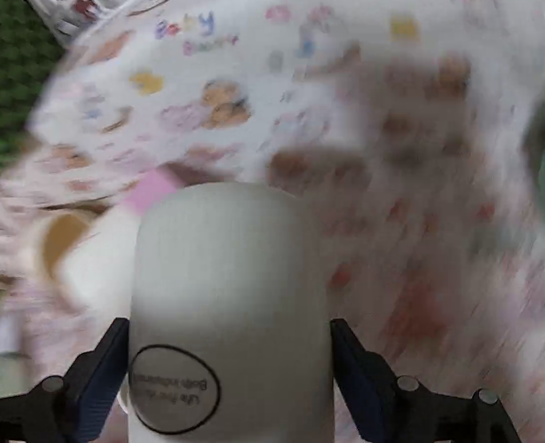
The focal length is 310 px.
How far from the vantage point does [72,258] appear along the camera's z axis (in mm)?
183

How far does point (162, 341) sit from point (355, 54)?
152 millimetres

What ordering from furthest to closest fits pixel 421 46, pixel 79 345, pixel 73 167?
pixel 79 345, pixel 73 167, pixel 421 46

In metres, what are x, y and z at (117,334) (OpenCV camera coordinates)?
(-0.054, 0.040, 0.092)

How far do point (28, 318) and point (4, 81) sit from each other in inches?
12.64

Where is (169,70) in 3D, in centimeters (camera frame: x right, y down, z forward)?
(-5.1, -8.1, 14.0)

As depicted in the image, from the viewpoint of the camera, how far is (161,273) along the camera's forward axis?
93mm

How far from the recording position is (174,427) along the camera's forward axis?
0.07m

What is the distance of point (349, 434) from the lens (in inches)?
5.67

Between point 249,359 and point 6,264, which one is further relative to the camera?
point 6,264

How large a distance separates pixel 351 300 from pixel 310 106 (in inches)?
4.67

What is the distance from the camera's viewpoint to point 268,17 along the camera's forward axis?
11.4 centimetres

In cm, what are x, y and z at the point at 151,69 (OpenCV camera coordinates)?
(-6.1, -8.2, 13.8)

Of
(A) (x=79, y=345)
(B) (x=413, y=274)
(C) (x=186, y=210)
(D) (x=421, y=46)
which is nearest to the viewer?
(C) (x=186, y=210)

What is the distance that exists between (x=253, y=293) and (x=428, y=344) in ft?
0.42

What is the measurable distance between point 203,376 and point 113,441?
22.1 centimetres

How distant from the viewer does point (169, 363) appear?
3.08 inches

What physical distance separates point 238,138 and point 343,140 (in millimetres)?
72

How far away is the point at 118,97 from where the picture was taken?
0.15 m

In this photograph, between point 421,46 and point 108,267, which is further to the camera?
point 108,267

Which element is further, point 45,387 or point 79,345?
point 79,345

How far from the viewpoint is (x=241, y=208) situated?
9.9 cm

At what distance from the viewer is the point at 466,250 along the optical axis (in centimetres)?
16.3
